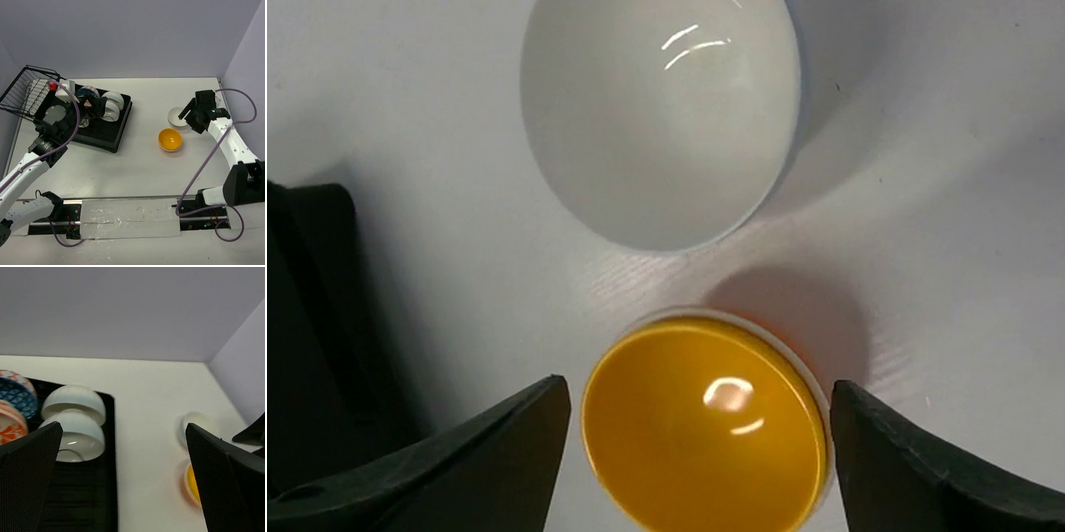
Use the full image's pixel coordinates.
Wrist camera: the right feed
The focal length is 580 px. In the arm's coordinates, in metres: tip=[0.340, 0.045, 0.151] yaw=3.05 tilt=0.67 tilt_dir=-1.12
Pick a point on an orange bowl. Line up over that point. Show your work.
Orange bowl: pixel (706, 458)
Spot straight below the gripper: (820, 275)
Error right in the picture ≈ -0.046 m
Error up in the picture ≈ -0.092 m
Picture right, in the arm's axes = (cos(yaw), sin(yaw)) = (cos(3.05), sin(3.05)) = (-0.996, 0.091)
Picture up, in the arm's axes = (-sin(yaw), cos(yaw)) = (-0.091, -0.996)
Move = error right × picture right + error up × picture up = -0.046 × (-0.996, 0.091) + (-0.092) × (-0.091, -0.996) = (0.054, 0.087) m
New position = tip + move = (0.340, 0.045) + (0.054, 0.087) = (0.394, 0.132) m
Distance to move = √(0.054² + 0.087²) = 0.102 m
Lined up before the move (within 0.02 m)? 0.102 ≥ 0.02, so no
